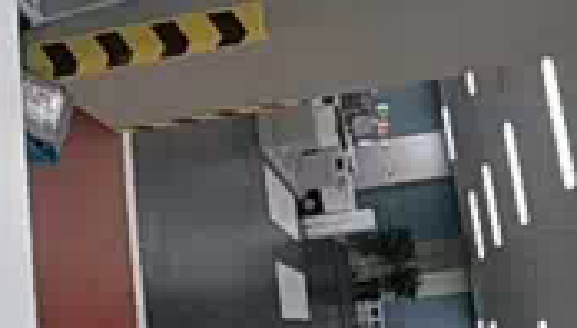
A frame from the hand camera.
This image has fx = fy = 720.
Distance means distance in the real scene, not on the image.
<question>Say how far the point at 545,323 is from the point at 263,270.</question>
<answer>3.82 m or so.</answer>
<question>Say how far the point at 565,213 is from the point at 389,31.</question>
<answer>4.96 m or so.</answer>
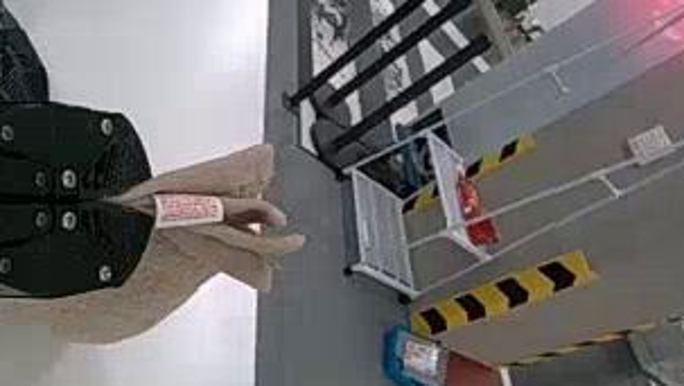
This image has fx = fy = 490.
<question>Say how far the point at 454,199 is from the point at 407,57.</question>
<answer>2.53 m or so.</answer>
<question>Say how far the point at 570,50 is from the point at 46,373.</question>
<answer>2.51 m or so.</answer>
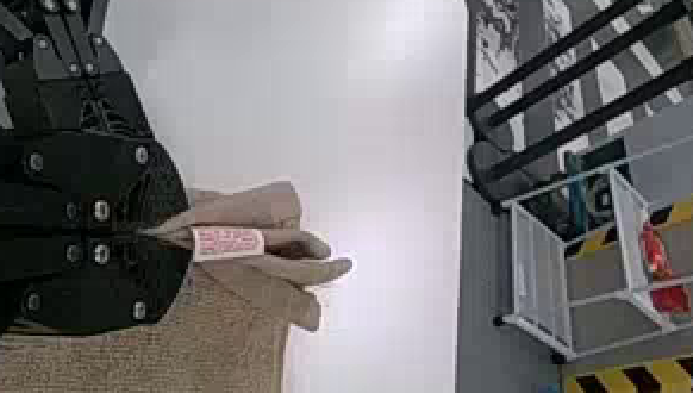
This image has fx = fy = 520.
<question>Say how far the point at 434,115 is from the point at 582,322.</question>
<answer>1.80 m or so.</answer>
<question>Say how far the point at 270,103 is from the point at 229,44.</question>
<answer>0.05 m or so.</answer>
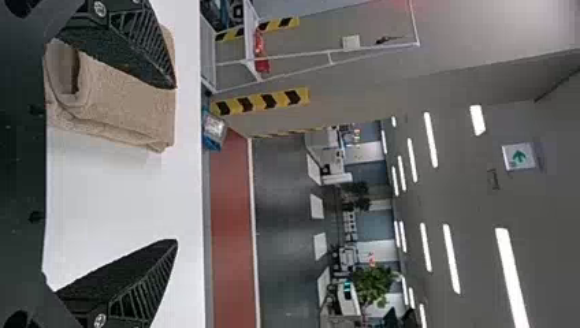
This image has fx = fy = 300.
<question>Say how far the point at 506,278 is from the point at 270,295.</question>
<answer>2.75 m or so.</answer>
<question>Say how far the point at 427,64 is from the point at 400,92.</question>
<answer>0.28 m or so.</answer>
